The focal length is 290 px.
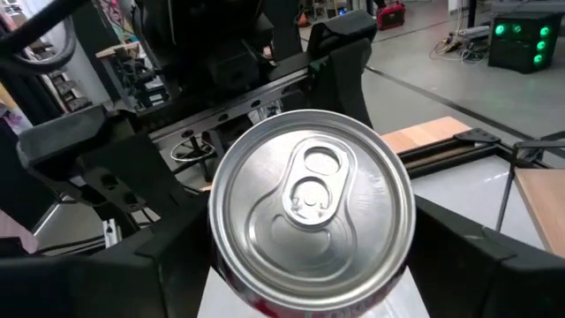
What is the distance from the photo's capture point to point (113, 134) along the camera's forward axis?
0.135m

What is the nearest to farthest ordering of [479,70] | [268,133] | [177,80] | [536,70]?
[268,133], [177,80], [536,70], [479,70]

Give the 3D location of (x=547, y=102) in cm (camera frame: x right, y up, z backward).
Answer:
(224.0, 49.6, -240.0)

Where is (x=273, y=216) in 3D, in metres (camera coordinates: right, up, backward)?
(-0.003, -0.016, -0.082)

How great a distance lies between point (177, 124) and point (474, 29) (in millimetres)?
4740

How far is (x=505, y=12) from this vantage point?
3119 millimetres

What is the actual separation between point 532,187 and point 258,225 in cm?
32.9

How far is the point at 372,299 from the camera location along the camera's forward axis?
77 mm

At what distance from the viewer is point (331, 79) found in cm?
17.3

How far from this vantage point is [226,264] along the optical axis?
7.7 centimetres

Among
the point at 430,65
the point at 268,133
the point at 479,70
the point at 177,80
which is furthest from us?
the point at 430,65

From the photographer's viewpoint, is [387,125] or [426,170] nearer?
[426,170]

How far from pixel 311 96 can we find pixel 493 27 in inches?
160.02

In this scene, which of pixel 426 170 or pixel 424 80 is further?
pixel 424 80

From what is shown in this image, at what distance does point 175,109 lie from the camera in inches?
5.64

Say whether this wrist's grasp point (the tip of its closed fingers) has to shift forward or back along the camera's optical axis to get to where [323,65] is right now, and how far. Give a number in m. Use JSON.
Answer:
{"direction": "forward", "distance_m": 0.061}

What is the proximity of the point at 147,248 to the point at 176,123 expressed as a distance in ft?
0.303

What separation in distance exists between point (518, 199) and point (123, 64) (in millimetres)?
2412

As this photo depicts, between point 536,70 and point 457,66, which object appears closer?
point 536,70

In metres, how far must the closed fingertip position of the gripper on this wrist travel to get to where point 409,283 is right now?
0.367

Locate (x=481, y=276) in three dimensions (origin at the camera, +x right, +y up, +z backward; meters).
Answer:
(0.044, -0.026, -0.063)

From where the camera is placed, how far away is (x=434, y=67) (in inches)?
144.24

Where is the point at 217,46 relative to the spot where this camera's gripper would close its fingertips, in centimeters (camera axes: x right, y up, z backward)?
(-4.4, 7.5, -3.2)

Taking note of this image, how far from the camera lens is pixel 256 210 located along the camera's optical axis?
3.28 inches

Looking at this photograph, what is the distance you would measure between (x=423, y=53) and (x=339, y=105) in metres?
4.699

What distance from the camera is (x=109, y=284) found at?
4.6 cm

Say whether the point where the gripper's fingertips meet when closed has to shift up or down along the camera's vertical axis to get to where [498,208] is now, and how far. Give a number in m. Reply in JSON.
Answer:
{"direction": "down", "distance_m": 0.058}
